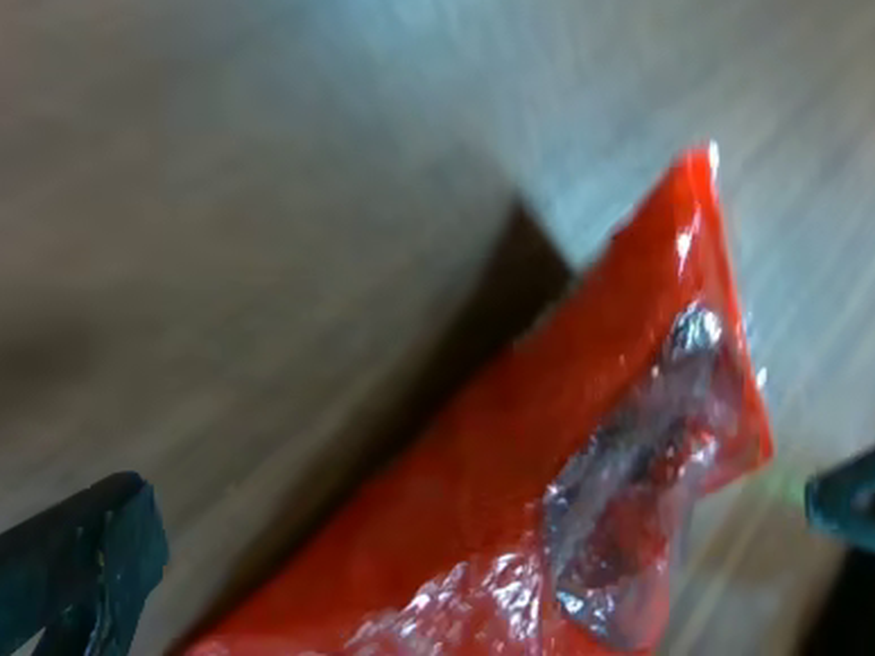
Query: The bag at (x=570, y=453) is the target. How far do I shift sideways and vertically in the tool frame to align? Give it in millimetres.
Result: right 10mm and down 26mm
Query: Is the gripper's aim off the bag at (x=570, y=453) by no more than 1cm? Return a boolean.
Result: false
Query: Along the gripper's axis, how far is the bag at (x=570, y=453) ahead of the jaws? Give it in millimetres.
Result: 40mm
